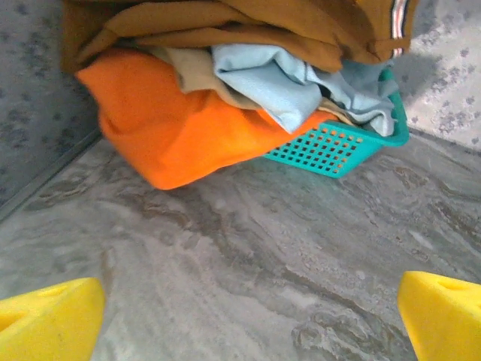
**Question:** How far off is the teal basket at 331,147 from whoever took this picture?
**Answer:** 36.0 centimeters

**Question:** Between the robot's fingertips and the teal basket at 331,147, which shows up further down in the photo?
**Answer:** the robot's fingertips

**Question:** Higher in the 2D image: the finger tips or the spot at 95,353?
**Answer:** the finger tips

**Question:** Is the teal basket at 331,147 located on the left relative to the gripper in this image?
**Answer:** no

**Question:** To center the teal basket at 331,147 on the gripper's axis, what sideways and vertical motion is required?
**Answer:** 10.2 centimeters to the right; 4.6 centimeters down

